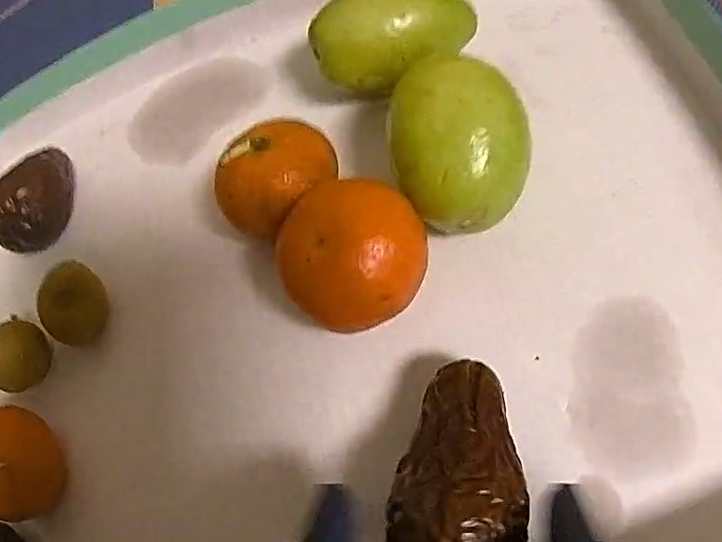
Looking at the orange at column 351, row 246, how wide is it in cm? 4 centimeters
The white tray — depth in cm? 15 centimeters
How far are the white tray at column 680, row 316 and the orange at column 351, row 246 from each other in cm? 9 centimeters
